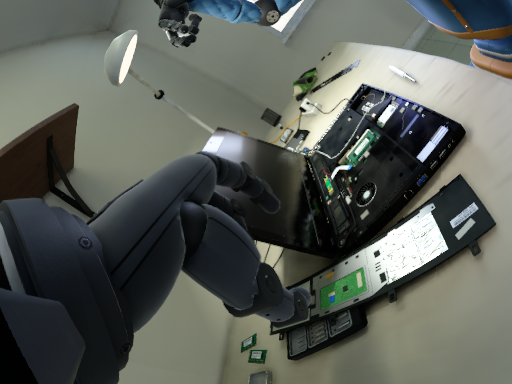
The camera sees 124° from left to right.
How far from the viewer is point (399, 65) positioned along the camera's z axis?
1.394ft

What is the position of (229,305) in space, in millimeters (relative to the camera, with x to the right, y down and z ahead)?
(-12, 52, 100)

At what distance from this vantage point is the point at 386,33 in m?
1.520

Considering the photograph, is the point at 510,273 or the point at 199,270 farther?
the point at 510,273

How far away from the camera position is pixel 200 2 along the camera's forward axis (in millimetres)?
445

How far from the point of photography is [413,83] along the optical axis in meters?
0.359

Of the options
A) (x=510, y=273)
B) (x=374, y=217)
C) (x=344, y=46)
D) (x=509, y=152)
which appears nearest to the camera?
(x=510, y=273)

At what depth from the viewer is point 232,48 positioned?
5.849 feet

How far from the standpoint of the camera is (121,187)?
2.306ft

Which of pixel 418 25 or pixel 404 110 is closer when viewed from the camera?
pixel 404 110

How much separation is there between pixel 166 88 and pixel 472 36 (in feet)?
5.107

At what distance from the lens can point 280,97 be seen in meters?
2.021

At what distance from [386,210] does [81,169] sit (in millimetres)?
852

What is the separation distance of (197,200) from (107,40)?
229.0 centimetres

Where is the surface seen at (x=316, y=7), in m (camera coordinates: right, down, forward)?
(0.499, -1.522, 1.492)

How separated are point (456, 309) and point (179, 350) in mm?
566

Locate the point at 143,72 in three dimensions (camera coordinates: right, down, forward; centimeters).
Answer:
(-77.9, -82.7, 136.6)

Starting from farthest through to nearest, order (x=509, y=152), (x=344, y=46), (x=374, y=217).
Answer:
1. (x=344, y=46)
2. (x=374, y=217)
3. (x=509, y=152)

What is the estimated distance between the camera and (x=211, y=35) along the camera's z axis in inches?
67.62

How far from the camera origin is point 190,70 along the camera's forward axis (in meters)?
1.846

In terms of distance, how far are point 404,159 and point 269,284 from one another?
29.5 cm

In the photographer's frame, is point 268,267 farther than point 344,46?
No

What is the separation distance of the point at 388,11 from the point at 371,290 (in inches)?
89.11
